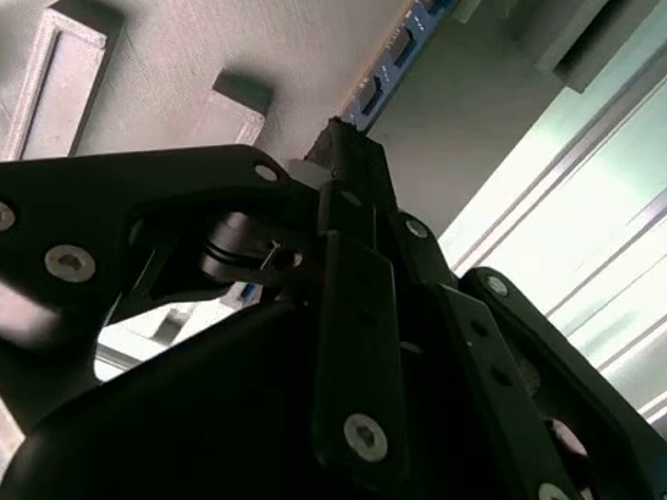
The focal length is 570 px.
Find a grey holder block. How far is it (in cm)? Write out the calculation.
Position in the image: (79, 30)
Opposite edges: (26, 73), (94, 95)
Apparent size = √((94 − 26)² + (95 − 73)²) = 71 px
Actual size ≈ 1.9 cm
Depth = focal length × actual size ÷ apparent size = 570 × 1.9 ÷ 71 = 15.3 cm
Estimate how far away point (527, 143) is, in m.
0.182
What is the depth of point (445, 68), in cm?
16.3
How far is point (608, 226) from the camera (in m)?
0.199
